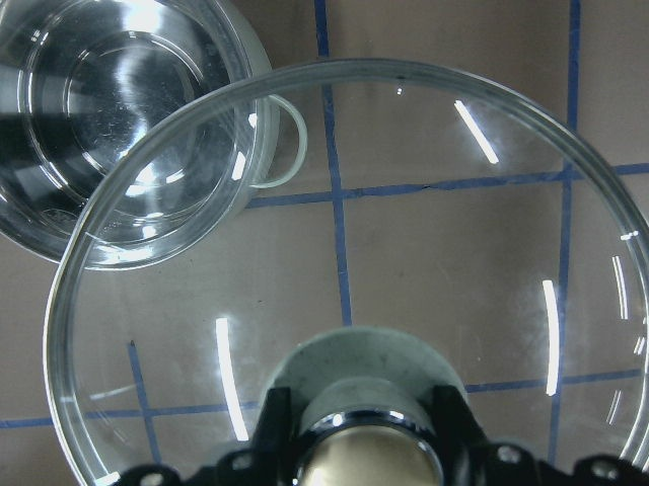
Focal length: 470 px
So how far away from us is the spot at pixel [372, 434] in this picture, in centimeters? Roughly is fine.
13
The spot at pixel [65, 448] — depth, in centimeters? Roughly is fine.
19
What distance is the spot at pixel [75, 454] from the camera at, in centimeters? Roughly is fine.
19
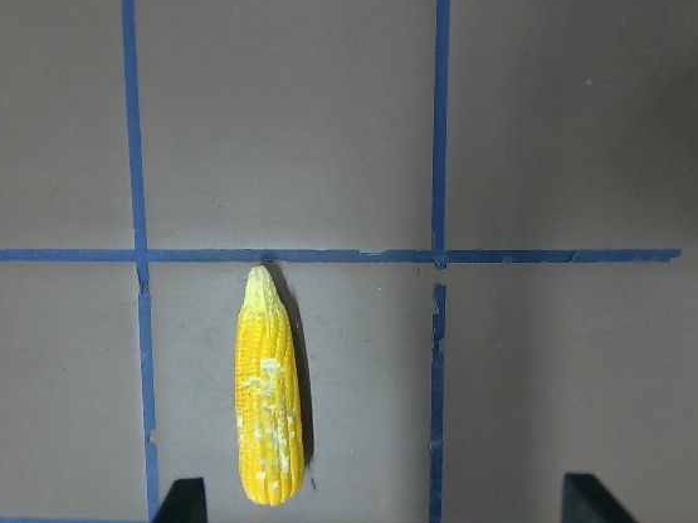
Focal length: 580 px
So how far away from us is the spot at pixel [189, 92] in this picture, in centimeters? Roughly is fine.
41
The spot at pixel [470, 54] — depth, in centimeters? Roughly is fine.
40
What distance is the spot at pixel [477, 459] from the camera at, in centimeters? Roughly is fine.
45
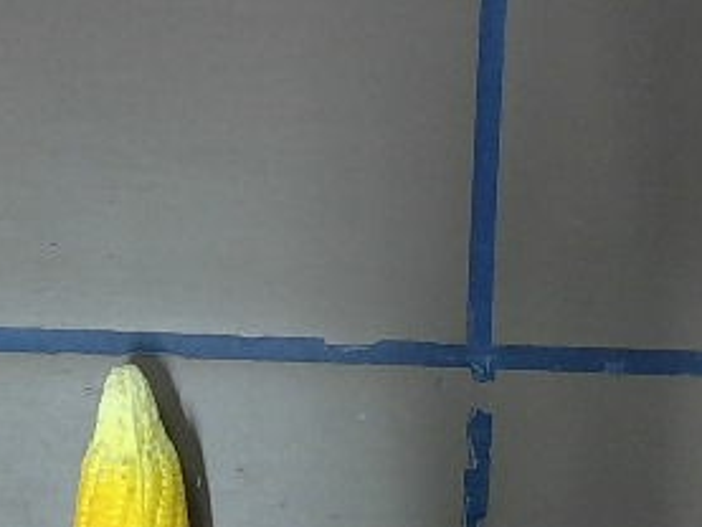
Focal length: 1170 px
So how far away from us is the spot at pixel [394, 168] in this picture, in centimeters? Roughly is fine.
47
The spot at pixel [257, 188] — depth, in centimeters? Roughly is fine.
47
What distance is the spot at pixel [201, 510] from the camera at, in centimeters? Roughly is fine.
48
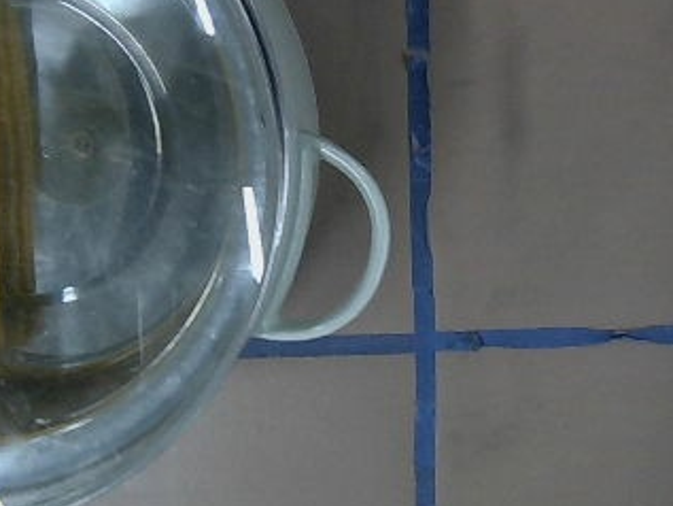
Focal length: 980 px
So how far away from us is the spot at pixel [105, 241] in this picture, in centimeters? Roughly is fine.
42
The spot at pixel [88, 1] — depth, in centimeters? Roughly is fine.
41
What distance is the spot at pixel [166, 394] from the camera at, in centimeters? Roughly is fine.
34
